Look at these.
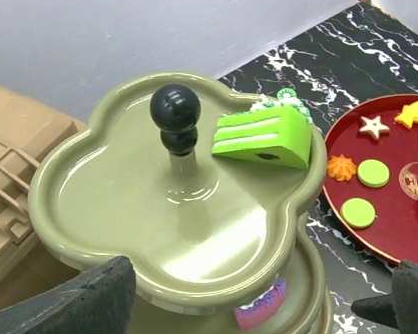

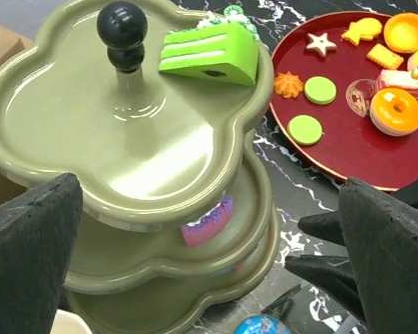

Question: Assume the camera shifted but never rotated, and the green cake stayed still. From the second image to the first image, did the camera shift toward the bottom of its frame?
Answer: no

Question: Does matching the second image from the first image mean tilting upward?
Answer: no

